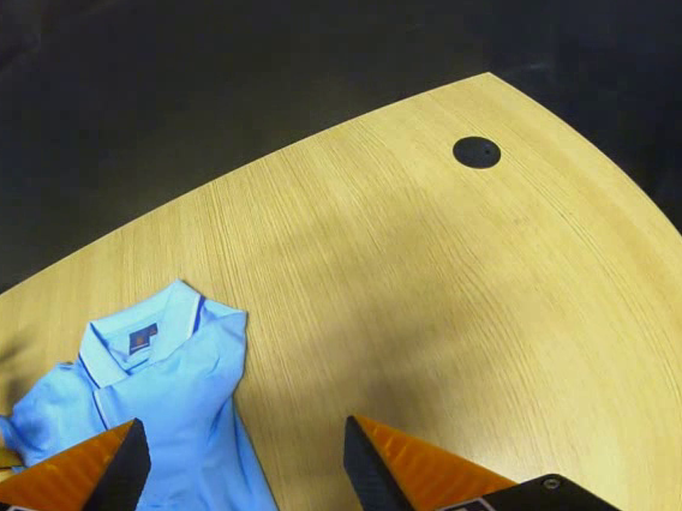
[request] please estimate depth for pixel (24, 106)
Use inches. Say it as you would aloud.
[reply] ten inches
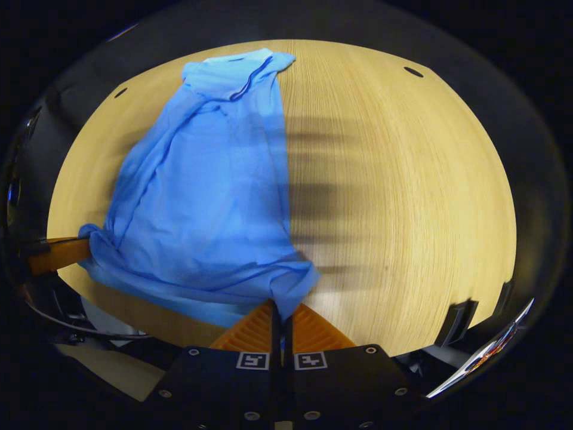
[request] please estimate depth for pixel (264, 245)
Use inches. Say it as you would aloud.
[reply] six inches
